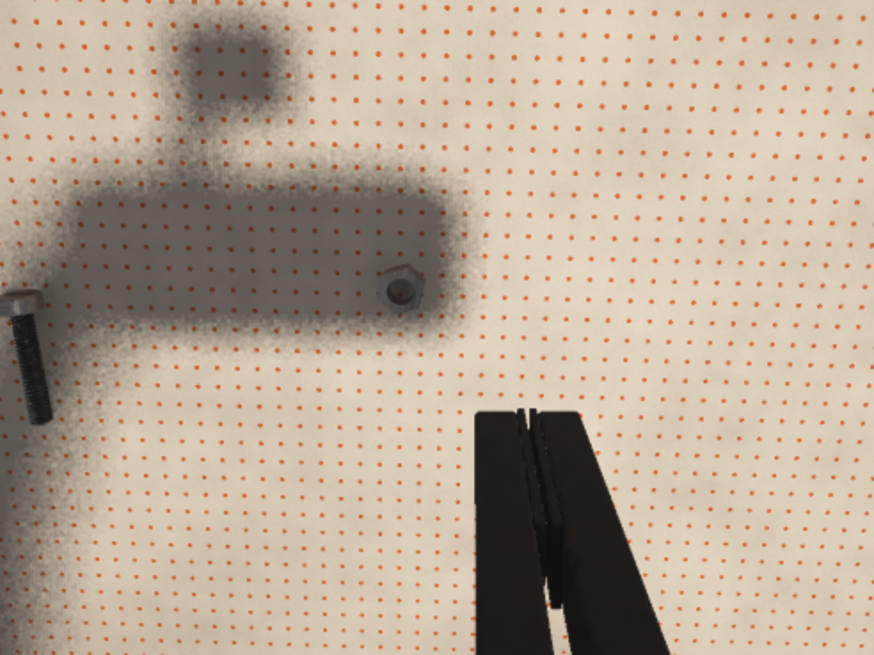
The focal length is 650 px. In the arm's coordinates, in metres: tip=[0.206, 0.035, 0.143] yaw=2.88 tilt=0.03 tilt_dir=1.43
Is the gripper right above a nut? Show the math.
Nut: pixel (393, 300)
Where the gripper would land: (498, 277)
Offset right in the picture ≈ -0.040 m
Offset up in the picture ≈ -0.006 m
Picture right, in the arm's axes = (cos(yaw), sin(yaw)) = (cos(2.88), sin(2.88)) = (-0.966, 0.259)
Picture up, in the arm's axes = (-sin(yaw), cos(yaw)) = (-0.259, -0.966)
Move = offset right * picture right + offset up * picture up = -0.040 * (-0.966, 0.259) + (-0.006) * (-0.259, -0.966) = (0.040, -0.005) m
Target = tip + move = (0.206, 0.035) + (0.040, -0.005) = (0.246, 0.030) m
Length of the move = sqrt(0.040^2 + (-0.005)^2) = 0.040 m
Lined up (within 0.02 m)? 0.040 >= 0.02, so no
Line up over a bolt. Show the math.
Bolt: pixel (29, 350)
Where the gripper would land: (498, 277)
Offset right in the picture ≈ -0.178 m
Offset up in the picture ≈ -0.025 m
Picture right, in the arm's axes = (cos(yaw), sin(yaw)) = (cos(2.88), sin(2.88)) = (-0.966, 0.259)
Picture up, in the arm's axes = (-sin(yaw), cos(yaw)) = (-0.259, -0.966)
Move = offset right * picture right + offset up * picture up = -0.178 * (-0.966, 0.259) + (-0.025) * (-0.259, -0.966) = (0.178, -0.022) m
Target = tip + move = (0.206, 0.035) + (0.178, -0.022) = (0.384, 0.013) m
Length of the move = sqrt(0.178^2 + (-0.022)^2) = 0.179 m
Lined up before moving (within 0.02 m)? 0.179 >= 0.02, so no
